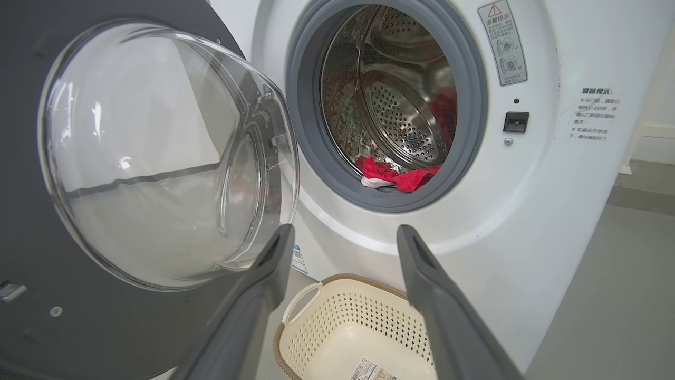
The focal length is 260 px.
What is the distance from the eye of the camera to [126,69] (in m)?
0.216

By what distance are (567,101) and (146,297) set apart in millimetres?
442

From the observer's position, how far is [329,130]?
569 mm

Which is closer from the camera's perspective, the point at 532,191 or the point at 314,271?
the point at 532,191

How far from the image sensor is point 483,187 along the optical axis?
1.115 ft

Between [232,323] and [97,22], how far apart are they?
0.281 metres

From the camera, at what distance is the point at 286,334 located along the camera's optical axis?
48.8 cm

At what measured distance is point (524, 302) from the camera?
1.187ft

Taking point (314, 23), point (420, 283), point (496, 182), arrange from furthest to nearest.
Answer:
point (314, 23) → point (496, 182) → point (420, 283)

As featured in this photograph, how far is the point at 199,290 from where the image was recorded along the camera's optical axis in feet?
0.999

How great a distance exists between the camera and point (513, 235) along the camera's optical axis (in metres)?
0.325

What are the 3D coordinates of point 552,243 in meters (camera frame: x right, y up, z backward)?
(0.257, -0.038, -0.300)

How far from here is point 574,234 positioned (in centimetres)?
28.2

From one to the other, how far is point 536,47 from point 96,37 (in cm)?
38.9

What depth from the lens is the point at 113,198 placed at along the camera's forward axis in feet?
0.691

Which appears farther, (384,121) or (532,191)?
(384,121)

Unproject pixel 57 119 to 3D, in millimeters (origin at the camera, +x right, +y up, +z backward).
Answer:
(-199, 65, -174)

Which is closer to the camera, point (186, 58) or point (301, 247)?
point (186, 58)

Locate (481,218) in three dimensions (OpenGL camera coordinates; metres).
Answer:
(0.201, -0.011, -0.357)

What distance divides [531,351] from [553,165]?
31.1cm

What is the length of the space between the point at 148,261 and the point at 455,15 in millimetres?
401

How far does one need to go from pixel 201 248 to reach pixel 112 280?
8.2 cm

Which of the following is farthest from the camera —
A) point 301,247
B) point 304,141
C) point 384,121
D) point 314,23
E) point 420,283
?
point 384,121
